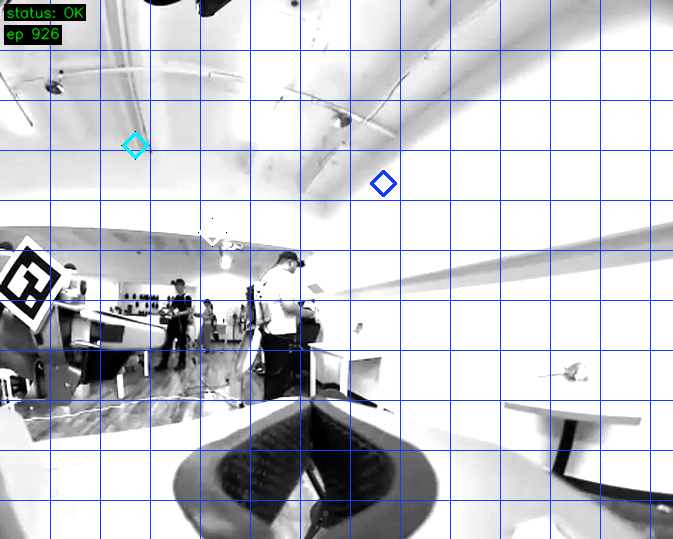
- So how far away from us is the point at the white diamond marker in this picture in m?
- roughly 2.67 metres
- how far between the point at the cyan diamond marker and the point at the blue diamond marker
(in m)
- roughly 3.50 metres
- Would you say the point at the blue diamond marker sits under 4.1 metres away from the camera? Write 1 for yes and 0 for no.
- 1
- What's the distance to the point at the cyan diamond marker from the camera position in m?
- roughly 2.12 metres
